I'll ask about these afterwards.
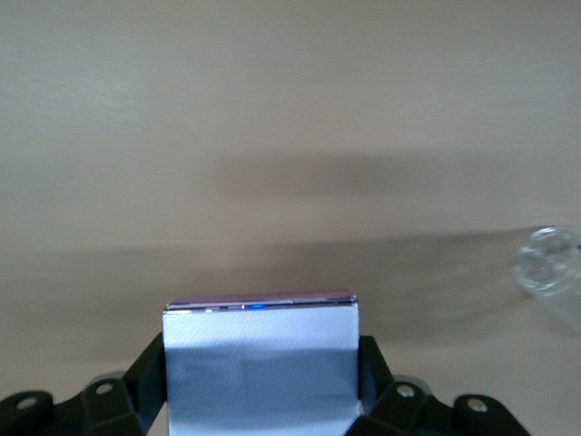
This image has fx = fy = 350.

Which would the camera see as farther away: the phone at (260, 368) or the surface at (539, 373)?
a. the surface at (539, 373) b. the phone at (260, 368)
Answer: a.
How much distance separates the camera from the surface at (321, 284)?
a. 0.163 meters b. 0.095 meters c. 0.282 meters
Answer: c.
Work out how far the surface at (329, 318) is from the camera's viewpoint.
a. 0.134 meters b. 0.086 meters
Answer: a.
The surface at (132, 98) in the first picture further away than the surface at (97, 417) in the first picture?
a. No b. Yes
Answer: b.
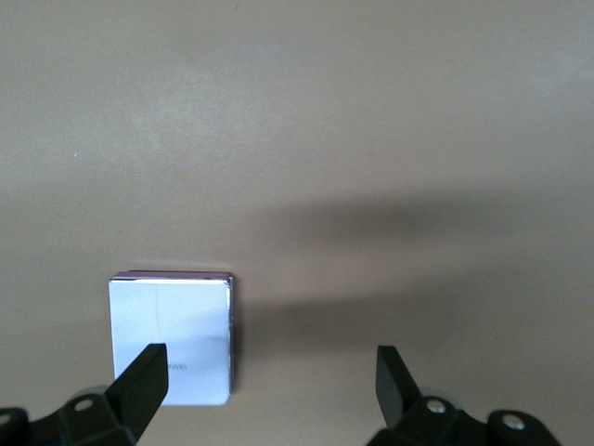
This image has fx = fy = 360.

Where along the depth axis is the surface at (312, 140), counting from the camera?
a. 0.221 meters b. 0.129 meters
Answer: a.
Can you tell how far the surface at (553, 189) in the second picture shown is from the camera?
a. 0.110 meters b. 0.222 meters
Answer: b.
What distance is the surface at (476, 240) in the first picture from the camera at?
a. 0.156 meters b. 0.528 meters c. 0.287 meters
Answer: c.
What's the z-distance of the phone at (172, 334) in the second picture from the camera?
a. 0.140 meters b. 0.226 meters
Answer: b.
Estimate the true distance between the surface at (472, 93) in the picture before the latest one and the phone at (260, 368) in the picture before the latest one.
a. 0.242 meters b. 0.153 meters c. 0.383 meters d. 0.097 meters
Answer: a.
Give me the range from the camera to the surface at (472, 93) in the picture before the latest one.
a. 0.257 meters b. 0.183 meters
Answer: a.
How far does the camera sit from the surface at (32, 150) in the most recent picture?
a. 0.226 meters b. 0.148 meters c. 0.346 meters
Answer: a.
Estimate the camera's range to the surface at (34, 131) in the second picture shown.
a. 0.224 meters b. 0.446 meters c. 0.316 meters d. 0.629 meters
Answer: a.
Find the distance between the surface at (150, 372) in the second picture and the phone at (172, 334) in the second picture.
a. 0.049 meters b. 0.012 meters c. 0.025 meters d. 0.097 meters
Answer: d.
